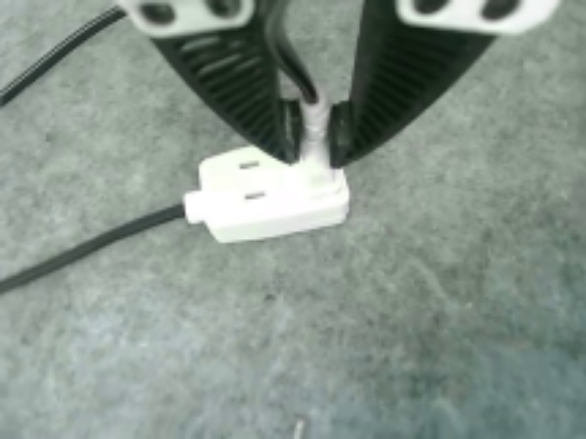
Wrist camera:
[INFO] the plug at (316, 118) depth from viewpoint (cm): 12.3
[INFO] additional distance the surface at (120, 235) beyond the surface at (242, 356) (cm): 2.1
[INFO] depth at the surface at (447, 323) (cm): 13.1
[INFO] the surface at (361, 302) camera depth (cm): 13.6
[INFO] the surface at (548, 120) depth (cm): 15.8
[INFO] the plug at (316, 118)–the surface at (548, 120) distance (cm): 9.8
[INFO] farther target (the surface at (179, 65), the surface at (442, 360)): surface at (442, 360)
